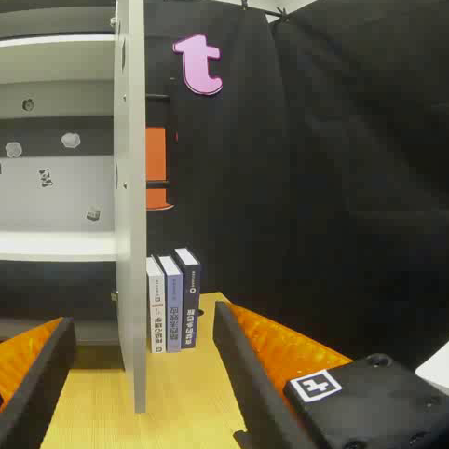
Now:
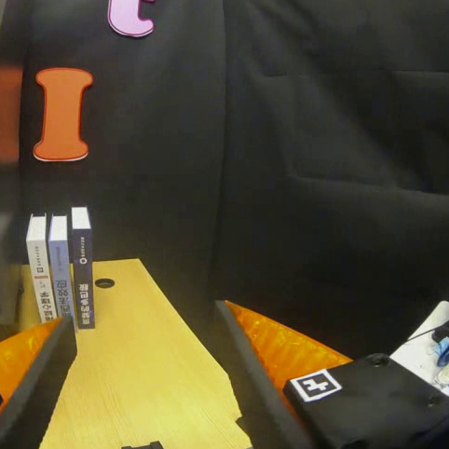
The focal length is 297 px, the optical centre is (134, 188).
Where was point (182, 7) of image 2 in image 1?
[242, 62]
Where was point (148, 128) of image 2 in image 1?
[228, 175]
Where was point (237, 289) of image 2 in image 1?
[313, 309]
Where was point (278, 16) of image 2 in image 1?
[325, 64]
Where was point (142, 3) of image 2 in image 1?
[210, 61]
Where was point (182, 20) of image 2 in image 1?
[244, 75]
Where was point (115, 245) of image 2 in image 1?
[203, 280]
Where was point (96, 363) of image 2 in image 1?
[203, 376]
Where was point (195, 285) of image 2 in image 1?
[270, 313]
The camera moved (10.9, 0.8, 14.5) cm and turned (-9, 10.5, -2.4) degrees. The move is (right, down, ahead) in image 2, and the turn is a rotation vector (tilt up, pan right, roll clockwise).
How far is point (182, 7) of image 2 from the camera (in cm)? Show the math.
Match in image 1: (242, 62)
Lens distortion: too large to triangulate
Depth by eye ≈ 85.4 cm
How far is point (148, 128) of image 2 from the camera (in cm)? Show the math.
Match in image 1: (228, 175)
Lens distortion: too large to triangulate
Depth by eye ≈ 92.6 cm
